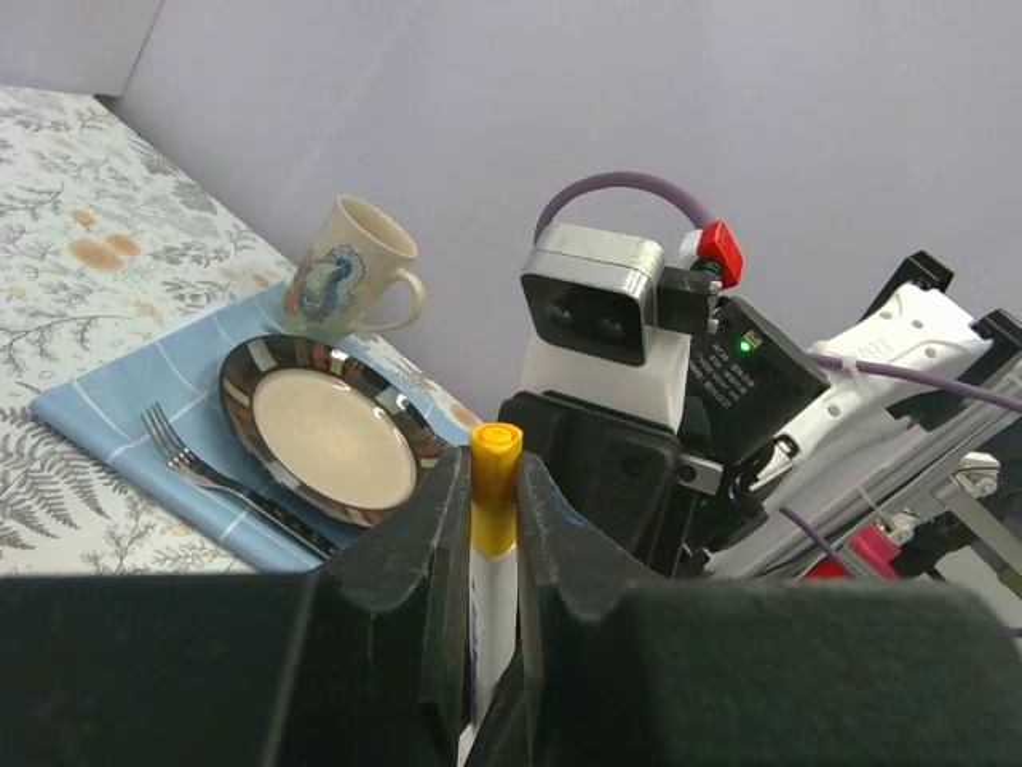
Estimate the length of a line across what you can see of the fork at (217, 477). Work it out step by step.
Real size ≈ 15.0 cm
Endpoints: (141, 418), (316, 555)
Apparent size = √((316 - 141)² + (555 - 418)²) = 222 px
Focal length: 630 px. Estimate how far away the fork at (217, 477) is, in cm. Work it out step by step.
Depth = focal length · real size / apparent size = 630 · 15.0 / 222 = 42.6 cm
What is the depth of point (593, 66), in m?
0.68
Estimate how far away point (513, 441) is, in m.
0.14
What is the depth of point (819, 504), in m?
0.79
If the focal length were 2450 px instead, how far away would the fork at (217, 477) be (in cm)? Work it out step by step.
Depth = focal length · real size / apparent size = 2450 · 15.0 / 222 = 165.5 cm
